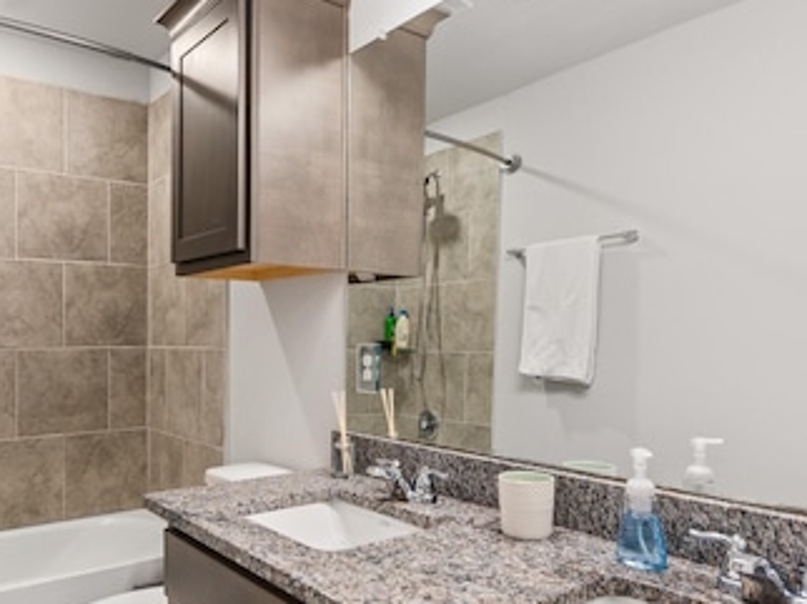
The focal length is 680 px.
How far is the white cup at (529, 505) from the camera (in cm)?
132.6
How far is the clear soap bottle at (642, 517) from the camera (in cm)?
116.8
